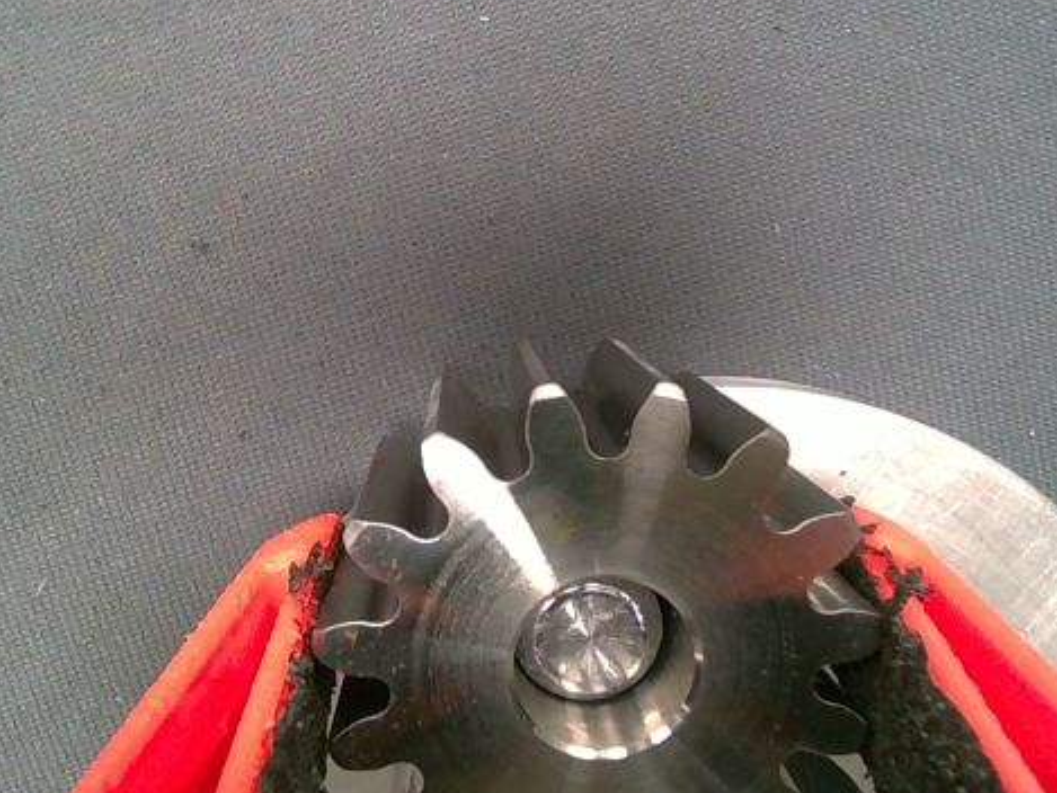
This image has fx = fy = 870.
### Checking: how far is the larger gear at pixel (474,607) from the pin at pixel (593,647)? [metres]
The distance is about 0.012 metres.

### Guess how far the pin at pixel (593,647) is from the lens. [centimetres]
It's about 7.6 centimetres away.

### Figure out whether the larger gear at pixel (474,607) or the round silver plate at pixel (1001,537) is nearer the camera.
The larger gear is nearer the lens.

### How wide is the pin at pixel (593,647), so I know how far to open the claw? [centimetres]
Approximately 1.3 centimetres.

